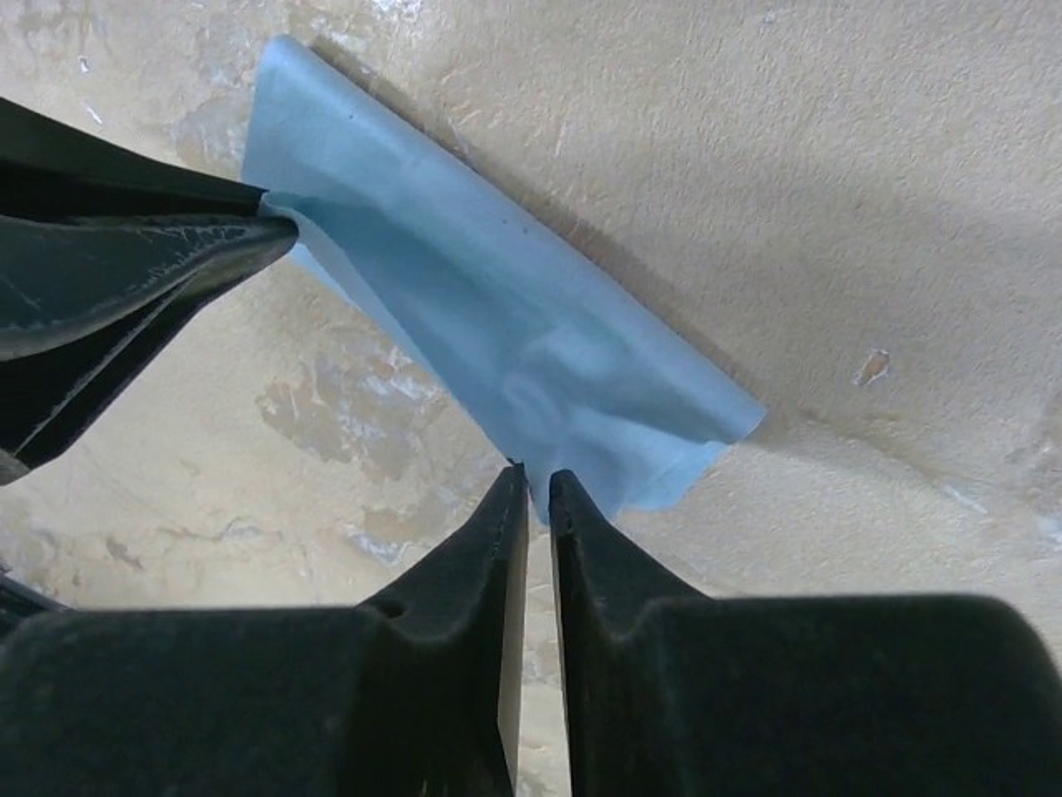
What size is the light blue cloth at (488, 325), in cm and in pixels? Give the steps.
True span ≈ 14.2 cm
Edge pixels: (251, 128), (686, 490)
Apparent span = √((686 − 251)² + (490 − 128)²) = 566 px
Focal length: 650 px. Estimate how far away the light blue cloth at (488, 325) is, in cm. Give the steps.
Distance from the camera = focal length × true span / apparent span = 650 × 14.2 / 566 = 16.3 cm
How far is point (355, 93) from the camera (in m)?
0.150
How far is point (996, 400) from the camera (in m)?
0.132
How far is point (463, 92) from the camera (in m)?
0.146
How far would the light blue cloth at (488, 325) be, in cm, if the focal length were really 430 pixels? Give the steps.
Distance from the camera = focal length × true span / apparent span = 430 × 14.2 / 566 = 10.8 cm
